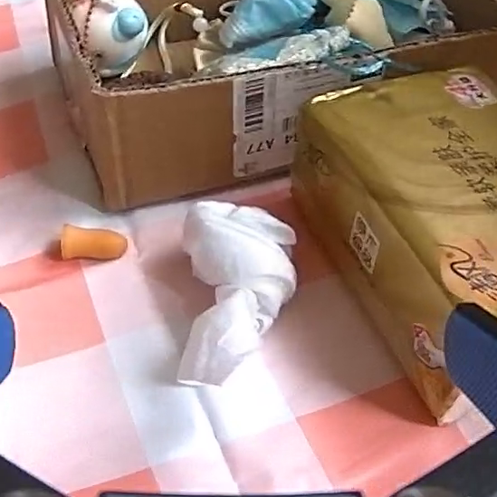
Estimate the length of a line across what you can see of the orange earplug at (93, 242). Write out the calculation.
Real span ≈ 2.9 cm
Opposite edges: (59, 242), (127, 242)
Span in pixels = 127 − 59 = 68 px
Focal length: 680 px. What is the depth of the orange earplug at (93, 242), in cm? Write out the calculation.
Depth = focal length × real span / span in pixels = 680 × 2.9 / 68 = 29.0 cm
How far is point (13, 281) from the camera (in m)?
0.278
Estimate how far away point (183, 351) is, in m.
0.254
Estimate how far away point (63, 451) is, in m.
0.221
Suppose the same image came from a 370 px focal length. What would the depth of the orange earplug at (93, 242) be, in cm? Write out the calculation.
Depth = focal length × real span / span in pixels = 370 × 2.9 / 68 = 15.8 cm
